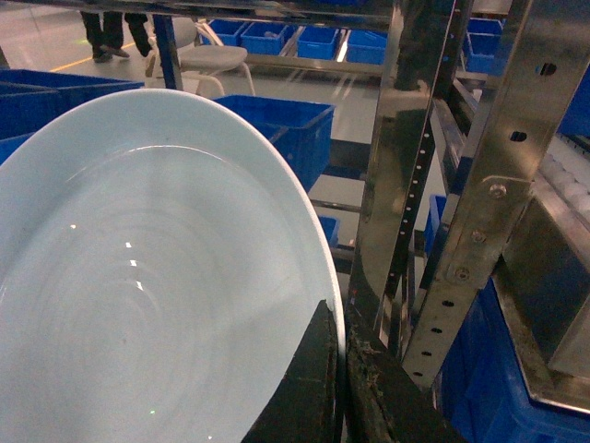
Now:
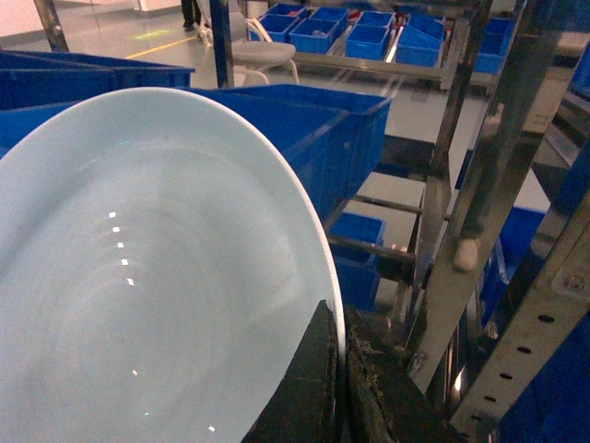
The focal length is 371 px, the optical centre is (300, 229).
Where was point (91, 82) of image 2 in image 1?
[37, 105]
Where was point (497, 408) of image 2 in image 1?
[424, 381]
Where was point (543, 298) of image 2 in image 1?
[443, 287]
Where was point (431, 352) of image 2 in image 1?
hidden
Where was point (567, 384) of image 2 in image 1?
[481, 355]
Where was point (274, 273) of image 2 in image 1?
moved
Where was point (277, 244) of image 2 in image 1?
moved
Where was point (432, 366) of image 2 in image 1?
hidden
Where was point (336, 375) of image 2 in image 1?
on the gripper
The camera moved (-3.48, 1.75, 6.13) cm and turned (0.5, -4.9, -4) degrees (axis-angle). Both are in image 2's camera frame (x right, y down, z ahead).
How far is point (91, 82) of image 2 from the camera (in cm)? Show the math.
In image 1: (37, 105)
Lens distortion: small
Corrected for the turn = (37, 105) rotated by (-0.5, 4.9, 4) degrees = (91, 99)
Parallax in y = 99 - 82 = 17 px
Pixels from centre = 99 - 229 = -130 px
Depth = (focal length * move down - pixels from centre * move ahead) / parallax = (371 * 1.75 - (-130) * 6.13) / 17 = (649.25 - (-796.9)) / 17 = 1446.15 / 17 = 85.1 cm
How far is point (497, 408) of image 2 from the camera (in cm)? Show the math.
In image 1: (424, 381)
Lens distortion: small
Corrected for the turn = (424, 381) rotated by (-0.5, 4.9, 4) degrees = (449, 399)
Parallax in x = 449 - 497 = -48 px
Pixels from centre = 449 - 300 = 149 px
Depth = (focal length * move right - pixels from centre * move ahead) / parallax = (371 * (-3.48) - 149 * 6.13) / (-48) = (-1291.08 - 913.37) / (-48) = -2204.45 / (-48) = 45.9 cm
